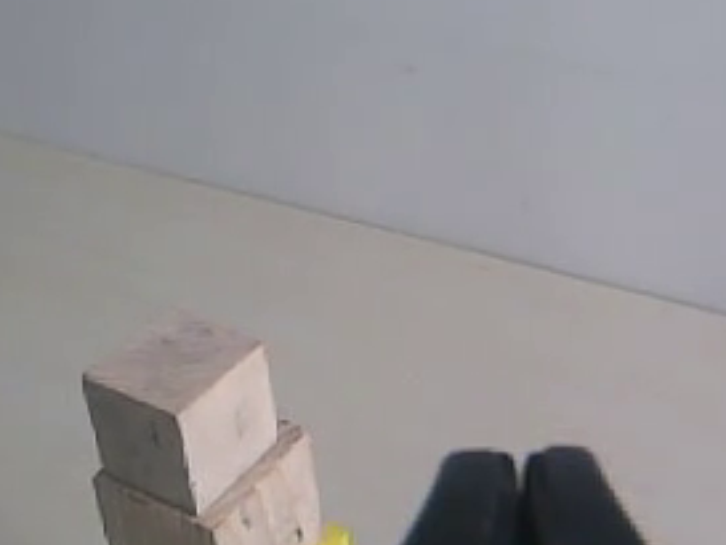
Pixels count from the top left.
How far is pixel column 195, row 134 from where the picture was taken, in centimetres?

94 cm

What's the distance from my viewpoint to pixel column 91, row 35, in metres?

0.95 m

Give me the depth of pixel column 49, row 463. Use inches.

29 in

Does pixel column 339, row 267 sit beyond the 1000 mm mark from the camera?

nope

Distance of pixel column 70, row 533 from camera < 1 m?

yep

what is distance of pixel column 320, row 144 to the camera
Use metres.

0.88 m

